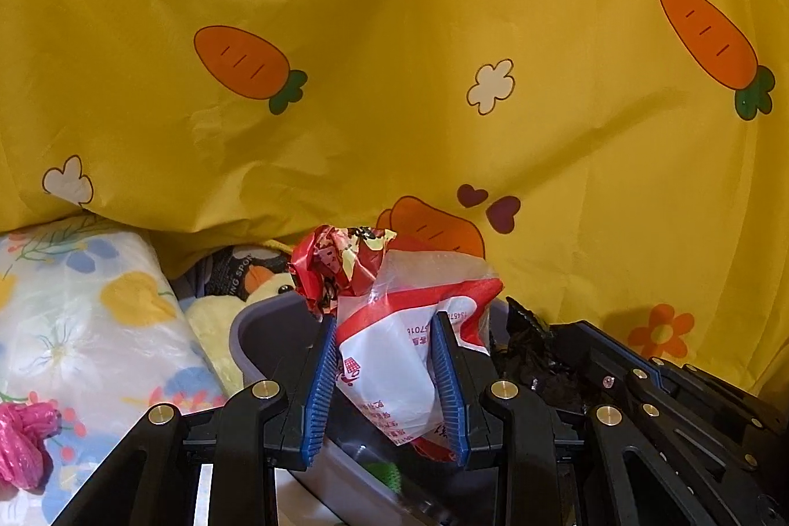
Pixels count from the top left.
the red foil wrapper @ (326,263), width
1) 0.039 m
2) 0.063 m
1

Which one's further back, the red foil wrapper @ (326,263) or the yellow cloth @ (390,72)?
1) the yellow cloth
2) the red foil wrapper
1

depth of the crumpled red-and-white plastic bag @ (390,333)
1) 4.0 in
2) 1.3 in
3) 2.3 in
1

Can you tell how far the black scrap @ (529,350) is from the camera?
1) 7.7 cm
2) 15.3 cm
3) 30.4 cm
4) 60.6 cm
2

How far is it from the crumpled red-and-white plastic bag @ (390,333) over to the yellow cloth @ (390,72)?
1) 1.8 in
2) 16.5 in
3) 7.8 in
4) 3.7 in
2

